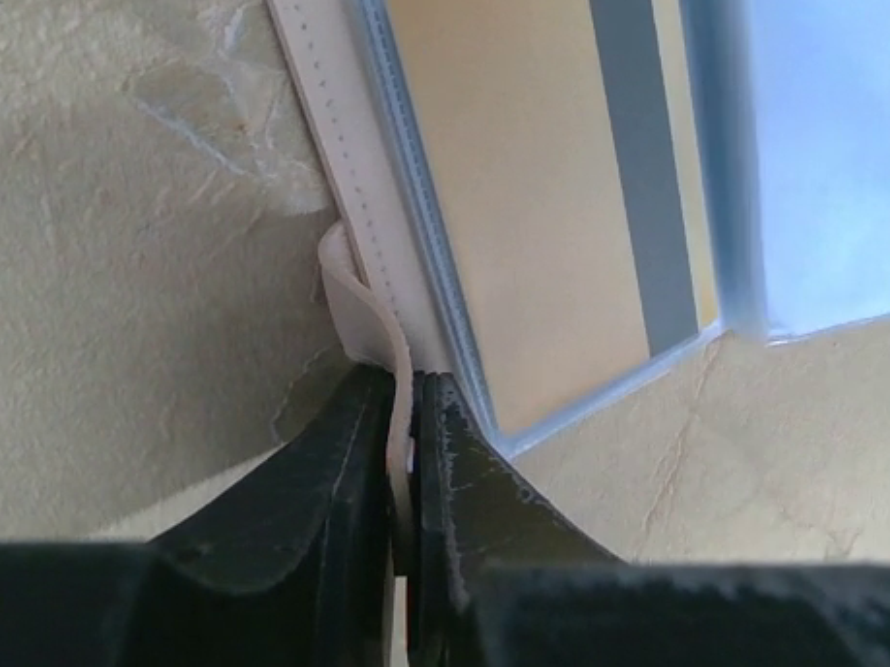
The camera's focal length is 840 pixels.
The credit card at <528, 181> — how far ahead of the fingertips along the approach axis? (Unit: centimetres) Roughly is fine. Use a full sentence. For the fingertips to be even with the credit card at <528, 181>, the arm must advance 3 cm.
How far does the credit card at <528, 181> sit to either side of the jaws? (Unit: centimetres) Roughly is fine. Use a full sentence. I need to move sideways to line up with the credit card at <528, 181>, and the move is 2 cm right.
